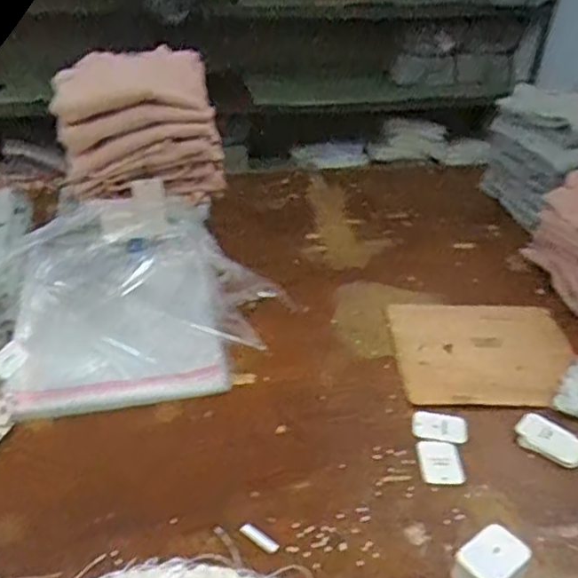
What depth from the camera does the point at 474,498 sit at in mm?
790

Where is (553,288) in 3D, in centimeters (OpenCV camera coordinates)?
(46.8, -0.2, 114.7)

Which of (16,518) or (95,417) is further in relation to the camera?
(95,417)

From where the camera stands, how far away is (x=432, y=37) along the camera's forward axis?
1.90 meters

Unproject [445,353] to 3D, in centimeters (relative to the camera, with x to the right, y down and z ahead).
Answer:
(24.7, 10.2, 102.3)

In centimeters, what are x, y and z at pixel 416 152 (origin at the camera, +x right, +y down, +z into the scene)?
(51.2, -54.8, 259.9)

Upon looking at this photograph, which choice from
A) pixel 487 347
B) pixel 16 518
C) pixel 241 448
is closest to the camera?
pixel 16 518

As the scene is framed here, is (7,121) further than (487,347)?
Yes

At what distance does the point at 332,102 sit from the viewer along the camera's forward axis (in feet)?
8.19

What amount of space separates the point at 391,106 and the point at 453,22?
0.63 metres

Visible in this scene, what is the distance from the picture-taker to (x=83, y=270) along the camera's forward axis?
3.538 feet

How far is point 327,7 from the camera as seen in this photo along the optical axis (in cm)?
219.8

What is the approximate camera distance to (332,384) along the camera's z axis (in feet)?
3.13

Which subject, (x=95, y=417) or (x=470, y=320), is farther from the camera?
(x=470, y=320)

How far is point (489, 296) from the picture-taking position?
3.982 feet

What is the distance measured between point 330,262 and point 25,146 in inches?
63.11

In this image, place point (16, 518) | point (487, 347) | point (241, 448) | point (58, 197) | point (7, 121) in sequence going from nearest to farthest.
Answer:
point (16, 518), point (241, 448), point (487, 347), point (58, 197), point (7, 121)

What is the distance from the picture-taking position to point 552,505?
78.7cm

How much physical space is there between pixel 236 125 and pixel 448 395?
7.065ft

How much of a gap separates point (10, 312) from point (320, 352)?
492 millimetres

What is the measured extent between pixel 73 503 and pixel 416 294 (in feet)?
2.26

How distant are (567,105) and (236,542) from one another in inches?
36.86

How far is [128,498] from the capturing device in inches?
30.44
